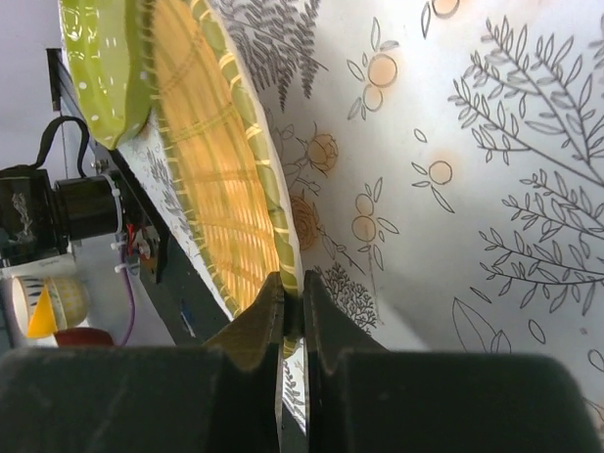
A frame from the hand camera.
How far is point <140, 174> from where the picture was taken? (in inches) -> 14.3 in
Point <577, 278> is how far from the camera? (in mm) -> 104 mm
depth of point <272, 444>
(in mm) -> 70 mm
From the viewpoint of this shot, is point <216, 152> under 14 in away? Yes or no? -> Yes
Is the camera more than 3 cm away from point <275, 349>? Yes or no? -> Yes
